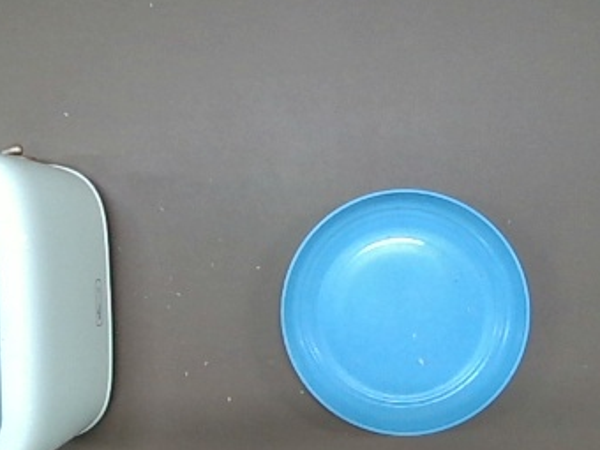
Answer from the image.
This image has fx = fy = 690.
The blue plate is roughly 0.198 m across.
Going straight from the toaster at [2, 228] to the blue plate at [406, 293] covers 0.315 m.
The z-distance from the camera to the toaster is 0.438 m.
